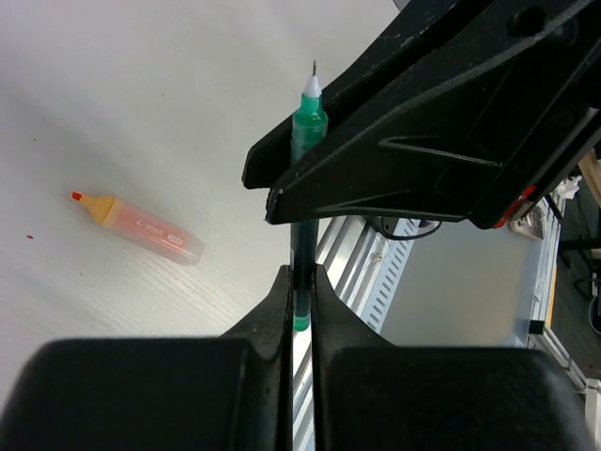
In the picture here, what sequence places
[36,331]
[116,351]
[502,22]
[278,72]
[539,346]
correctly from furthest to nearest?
[539,346], [278,72], [36,331], [502,22], [116,351]

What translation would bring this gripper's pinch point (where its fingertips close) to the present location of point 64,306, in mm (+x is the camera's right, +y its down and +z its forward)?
(-166, 36, 103)

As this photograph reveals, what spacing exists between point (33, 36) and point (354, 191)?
0.935 feet

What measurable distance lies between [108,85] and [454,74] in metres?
0.285

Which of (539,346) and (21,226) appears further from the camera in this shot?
(539,346)

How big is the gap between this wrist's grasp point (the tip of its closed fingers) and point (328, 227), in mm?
270

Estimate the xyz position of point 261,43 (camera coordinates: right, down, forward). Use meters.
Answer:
(-0.048, -0.196, 0.392)

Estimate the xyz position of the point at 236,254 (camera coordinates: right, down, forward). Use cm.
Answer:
(-6.5, 2.5, 34.1)

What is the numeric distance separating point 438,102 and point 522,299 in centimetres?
74.5

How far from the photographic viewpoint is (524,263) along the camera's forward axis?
0.744 metres

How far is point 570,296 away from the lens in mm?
3347

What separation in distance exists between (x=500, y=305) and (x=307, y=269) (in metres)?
0.641

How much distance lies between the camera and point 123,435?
30 millimetres

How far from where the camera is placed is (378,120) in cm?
9.7

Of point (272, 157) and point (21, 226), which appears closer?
point (272, 157)

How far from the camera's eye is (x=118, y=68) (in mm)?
295

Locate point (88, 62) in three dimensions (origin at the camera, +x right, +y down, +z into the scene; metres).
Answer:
(-0.168, -0.127, 0.282)

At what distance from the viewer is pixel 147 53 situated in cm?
31.2

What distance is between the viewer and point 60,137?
0.264 m

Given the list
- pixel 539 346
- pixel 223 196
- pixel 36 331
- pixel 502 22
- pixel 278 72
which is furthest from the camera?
pixel 539 346

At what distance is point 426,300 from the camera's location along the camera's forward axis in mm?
519

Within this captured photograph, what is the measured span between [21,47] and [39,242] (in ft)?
0.452

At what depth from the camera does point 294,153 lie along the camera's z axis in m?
0.103

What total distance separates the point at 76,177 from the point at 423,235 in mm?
427

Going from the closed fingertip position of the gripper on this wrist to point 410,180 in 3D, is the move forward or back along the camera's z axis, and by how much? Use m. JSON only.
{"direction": "back", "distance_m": 0.021}

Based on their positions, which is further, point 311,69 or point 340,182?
point 311,69

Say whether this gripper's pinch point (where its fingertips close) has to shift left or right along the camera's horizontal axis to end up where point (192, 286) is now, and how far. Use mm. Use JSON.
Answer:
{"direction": "left", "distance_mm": 95}
